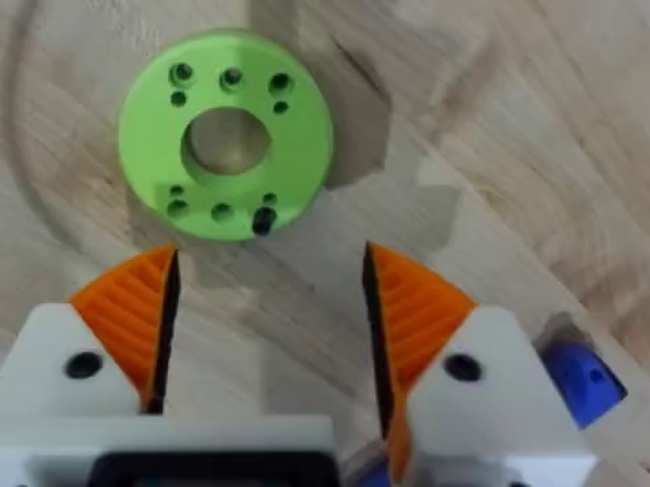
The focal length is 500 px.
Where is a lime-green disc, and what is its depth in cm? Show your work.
Pixel: (225, 69)
Opposite edges: (119, 135), (332, 135)
Size in pixels = 332 − 119 = 213 px
Actual size ≈ 8.6 cm
Depth = focal length × actual size ÷ size in pixels = 500 × 8.6 ÷ 213 = 20.2 cm
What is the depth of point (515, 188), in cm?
23.9
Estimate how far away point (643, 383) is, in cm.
31.3
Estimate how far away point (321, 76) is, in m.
0.209
